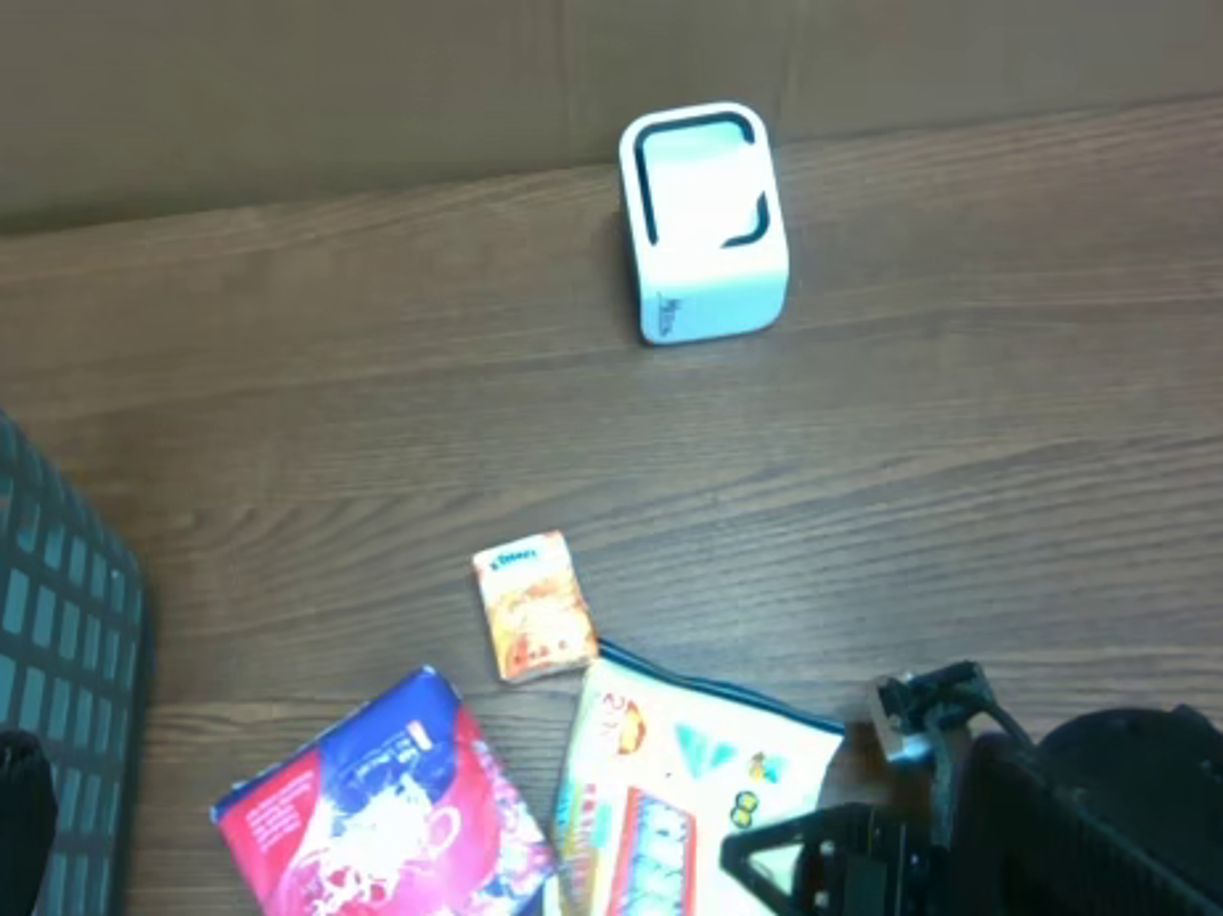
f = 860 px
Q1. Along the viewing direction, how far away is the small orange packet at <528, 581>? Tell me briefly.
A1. Looking through the camera, the small orange packet at <528, 581> is about 47.4 cm away.

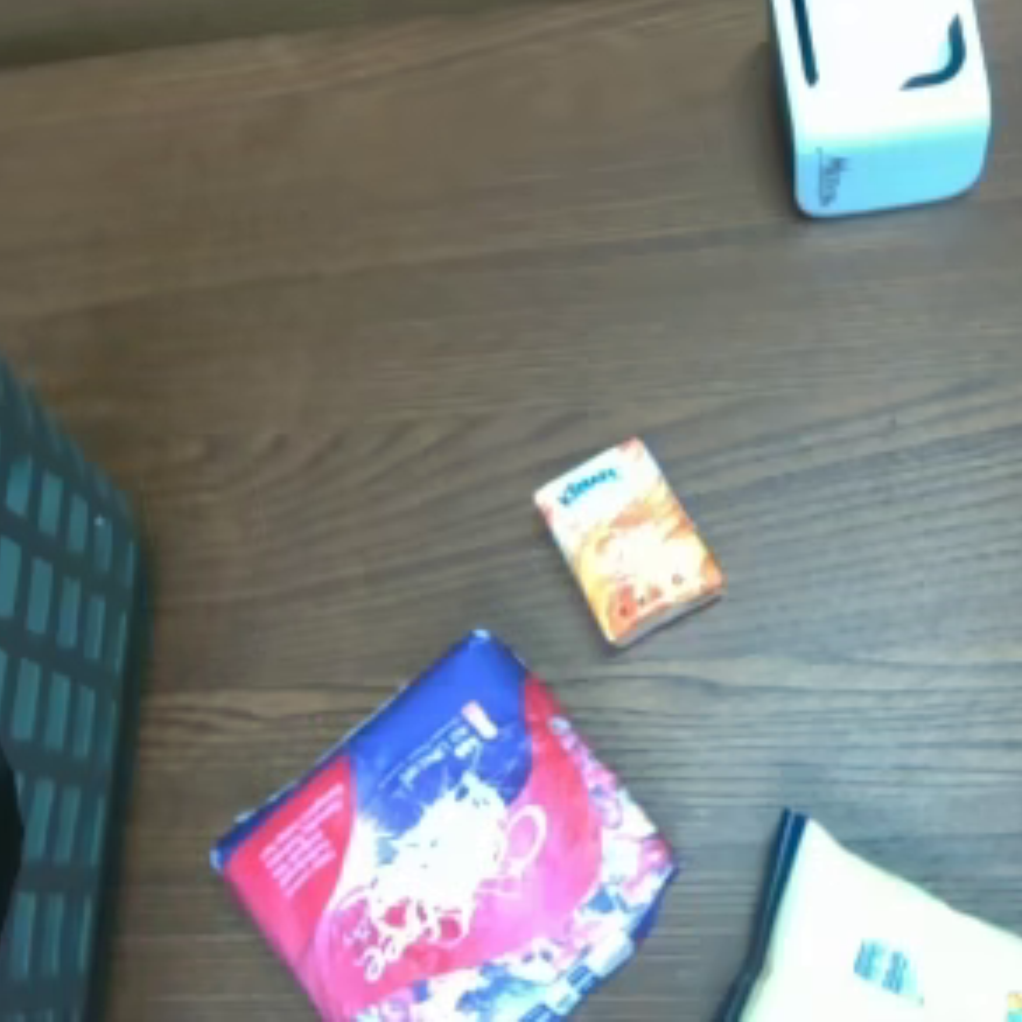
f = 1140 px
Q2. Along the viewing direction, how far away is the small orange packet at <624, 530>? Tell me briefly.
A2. Looking through the camera, the small orange packet at <624, 530> is about 47.5 cm away.

